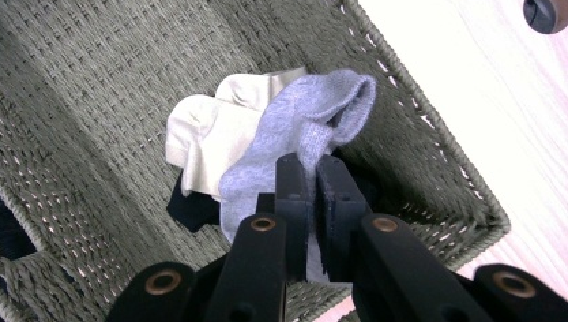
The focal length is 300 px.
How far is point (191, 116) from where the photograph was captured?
26.5 centimetres

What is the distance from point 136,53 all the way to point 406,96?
0.784ft

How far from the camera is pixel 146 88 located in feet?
0.895

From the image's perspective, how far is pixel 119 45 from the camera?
0.271m

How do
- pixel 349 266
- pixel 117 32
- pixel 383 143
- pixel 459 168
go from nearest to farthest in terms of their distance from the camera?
pixel 349 266 < pixel 459 168 < pixel 383 143 < pixel 117 32

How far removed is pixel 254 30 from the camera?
276 mm

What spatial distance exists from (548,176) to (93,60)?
17.78 inches

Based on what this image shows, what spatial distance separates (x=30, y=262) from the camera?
189mm

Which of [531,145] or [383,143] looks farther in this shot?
[531,145]

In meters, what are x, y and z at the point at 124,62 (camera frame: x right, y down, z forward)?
(-0.148, -0.092, 0.272)

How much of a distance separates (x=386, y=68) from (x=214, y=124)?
142mm

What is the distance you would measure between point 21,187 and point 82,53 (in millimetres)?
130

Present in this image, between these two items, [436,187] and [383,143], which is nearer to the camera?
[436,187]

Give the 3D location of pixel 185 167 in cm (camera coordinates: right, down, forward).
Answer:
(-7.9, 0.5, 23.8)

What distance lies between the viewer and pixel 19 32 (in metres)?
0.268

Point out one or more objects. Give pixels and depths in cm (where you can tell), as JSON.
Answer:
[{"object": "grey sock", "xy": [300, 124]}, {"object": "dark garment", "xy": [191, 208], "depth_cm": 24.4}, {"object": "cream sock", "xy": [211, 135], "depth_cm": 24.6}]

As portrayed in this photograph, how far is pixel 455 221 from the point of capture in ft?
0.658

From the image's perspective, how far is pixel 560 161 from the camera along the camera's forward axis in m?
0.293
